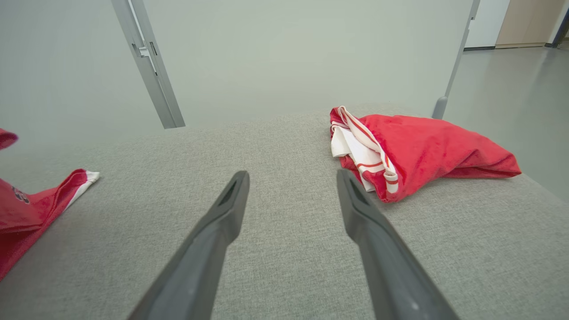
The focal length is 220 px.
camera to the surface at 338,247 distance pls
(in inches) 7.7
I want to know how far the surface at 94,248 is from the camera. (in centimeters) 20.6
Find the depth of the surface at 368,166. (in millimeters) 249
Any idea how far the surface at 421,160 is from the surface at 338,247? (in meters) 0.135
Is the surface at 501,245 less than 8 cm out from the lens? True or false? false
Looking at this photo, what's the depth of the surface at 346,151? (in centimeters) 28.0
